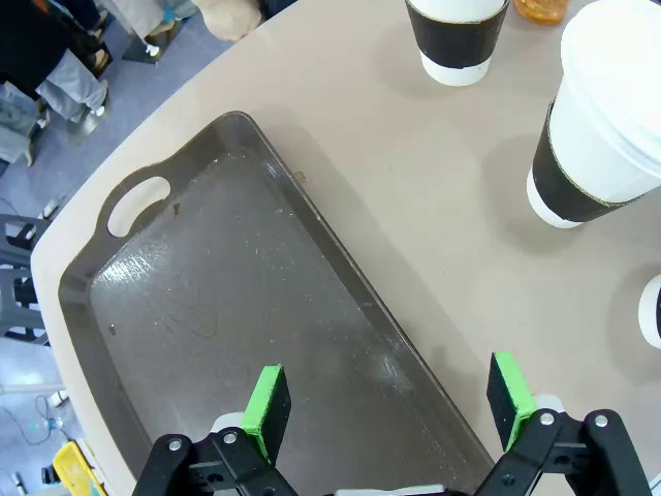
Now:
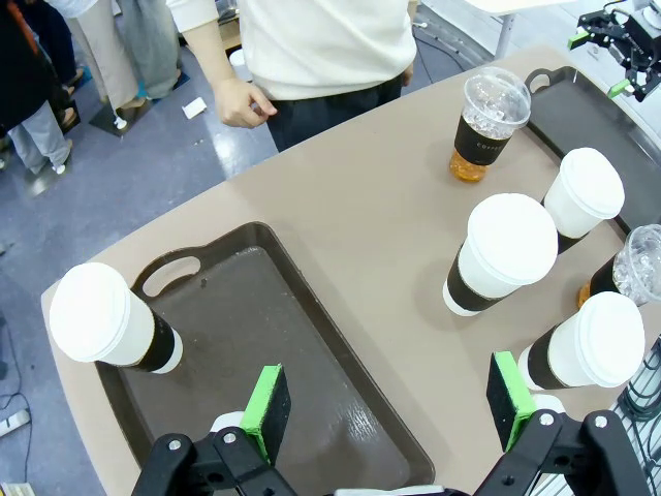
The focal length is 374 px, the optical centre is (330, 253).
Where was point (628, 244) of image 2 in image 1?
out of view
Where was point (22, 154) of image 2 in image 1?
[57, 108]
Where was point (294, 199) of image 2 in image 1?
[291, 74]
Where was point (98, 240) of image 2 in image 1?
hidden
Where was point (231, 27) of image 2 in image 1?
out of view
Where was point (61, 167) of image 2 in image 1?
[100, 109]
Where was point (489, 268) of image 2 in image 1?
[615, 142]
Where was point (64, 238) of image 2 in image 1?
hidden
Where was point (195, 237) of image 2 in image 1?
[168, 150]
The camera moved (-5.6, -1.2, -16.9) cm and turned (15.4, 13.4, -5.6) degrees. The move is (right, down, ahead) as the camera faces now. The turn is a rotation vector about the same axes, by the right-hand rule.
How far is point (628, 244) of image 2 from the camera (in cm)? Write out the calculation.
In image 1: out of view, so can't triangulate
Depth ≈ 32.6 cm
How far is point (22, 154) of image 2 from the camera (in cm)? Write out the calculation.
In image 1: (57, 108)
Lens distortion: too large to triangulate
Depth ≈ 149.4 cm
